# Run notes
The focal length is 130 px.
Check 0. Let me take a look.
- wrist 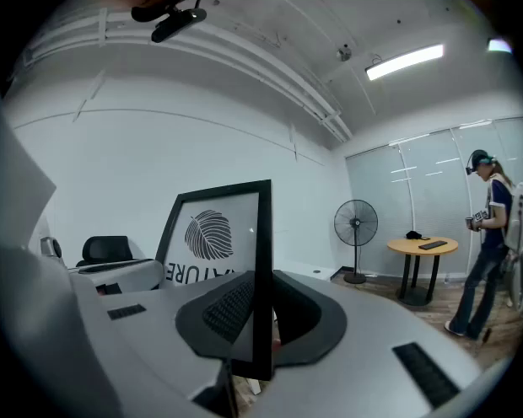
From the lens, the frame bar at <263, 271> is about 0.11 m away.
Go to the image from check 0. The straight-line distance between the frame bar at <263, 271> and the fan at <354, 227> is 2.35 m.
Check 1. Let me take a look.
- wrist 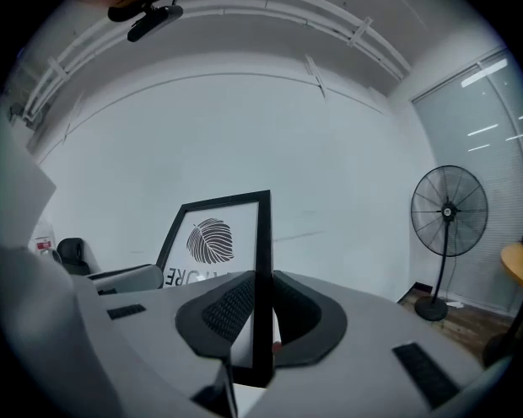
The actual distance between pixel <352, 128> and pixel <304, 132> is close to 0.44 m.
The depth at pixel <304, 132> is 0.65 m.
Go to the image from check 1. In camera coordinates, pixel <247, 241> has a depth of 0.13 m.
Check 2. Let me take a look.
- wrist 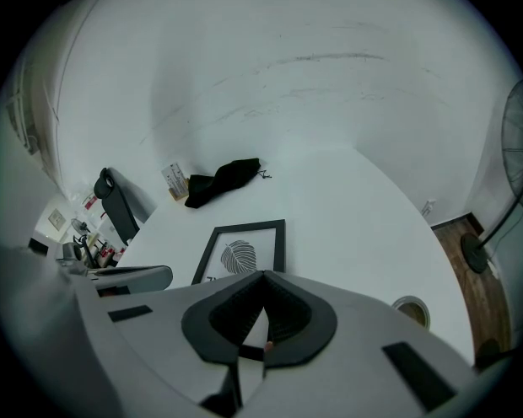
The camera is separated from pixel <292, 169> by 0.38 m.
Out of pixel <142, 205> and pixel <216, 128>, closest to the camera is pixel <216, 128>.
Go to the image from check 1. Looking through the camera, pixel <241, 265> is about 0.12 m away.
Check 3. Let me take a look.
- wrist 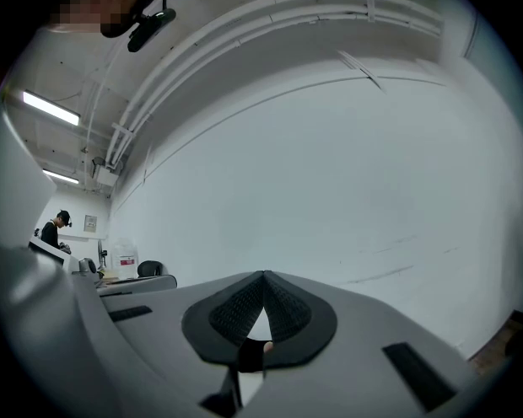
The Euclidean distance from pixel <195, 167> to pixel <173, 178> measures 0.29 m.
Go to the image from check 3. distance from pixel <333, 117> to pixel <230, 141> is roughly 0.61 m
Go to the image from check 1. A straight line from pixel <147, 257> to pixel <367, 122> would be 1.80 m long.
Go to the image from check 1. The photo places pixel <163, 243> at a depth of 0.52 m.
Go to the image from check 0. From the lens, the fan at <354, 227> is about 1.85 m away.
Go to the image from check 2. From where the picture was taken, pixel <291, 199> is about 0.28 m away.
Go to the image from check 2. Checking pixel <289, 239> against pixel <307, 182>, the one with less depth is pixel <289, 239>.
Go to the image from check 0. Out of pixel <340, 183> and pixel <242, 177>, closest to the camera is pixel <242, 177>.
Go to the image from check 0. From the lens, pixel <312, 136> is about 2.09 m away.
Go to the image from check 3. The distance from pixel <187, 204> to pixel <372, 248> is 1.06 m.
